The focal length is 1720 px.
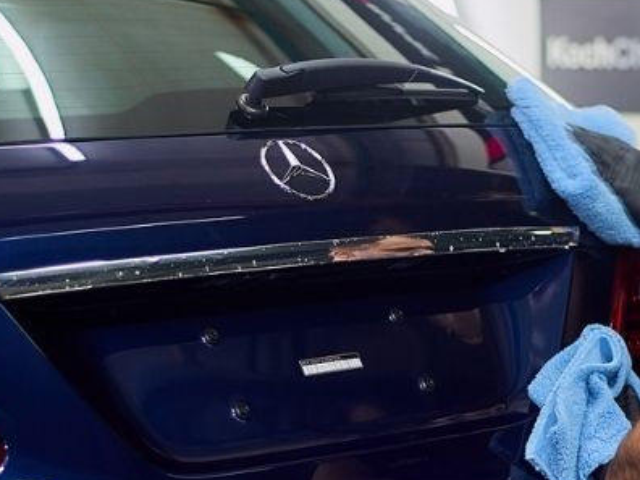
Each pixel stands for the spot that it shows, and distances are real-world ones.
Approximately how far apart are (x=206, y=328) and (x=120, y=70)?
12.5 inches

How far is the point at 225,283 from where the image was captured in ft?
5.50

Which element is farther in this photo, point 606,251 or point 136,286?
point 606,251

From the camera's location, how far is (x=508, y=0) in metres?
5.08

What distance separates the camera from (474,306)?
186cm

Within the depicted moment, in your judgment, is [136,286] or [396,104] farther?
[396,104]

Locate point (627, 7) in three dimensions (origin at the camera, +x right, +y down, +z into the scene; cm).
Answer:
(86, -65, 475)

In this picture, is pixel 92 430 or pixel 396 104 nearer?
pixel 92 430

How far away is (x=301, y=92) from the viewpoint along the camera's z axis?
185 cm

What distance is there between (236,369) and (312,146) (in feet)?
0.82

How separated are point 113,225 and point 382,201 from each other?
0.30 meters

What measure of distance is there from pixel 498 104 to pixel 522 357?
331mm

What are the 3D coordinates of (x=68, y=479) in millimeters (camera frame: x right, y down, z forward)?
(-230, 220, 1598)

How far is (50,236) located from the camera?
1592mm

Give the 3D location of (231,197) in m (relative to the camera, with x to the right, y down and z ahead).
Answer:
(-0.09, -0.04, 1.70)

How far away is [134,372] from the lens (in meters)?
1.66

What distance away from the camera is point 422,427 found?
1804mm

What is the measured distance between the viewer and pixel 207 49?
1.95 meters

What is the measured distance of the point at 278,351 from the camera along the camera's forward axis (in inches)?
68.5

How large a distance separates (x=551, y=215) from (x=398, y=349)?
0.82 ft

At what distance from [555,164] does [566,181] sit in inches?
1.6
